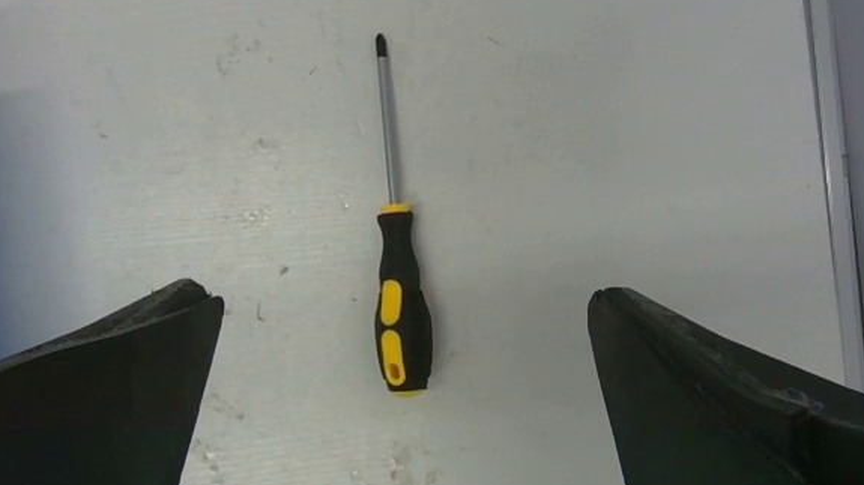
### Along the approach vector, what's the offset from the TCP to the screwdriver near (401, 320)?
about 9.7 centimetres

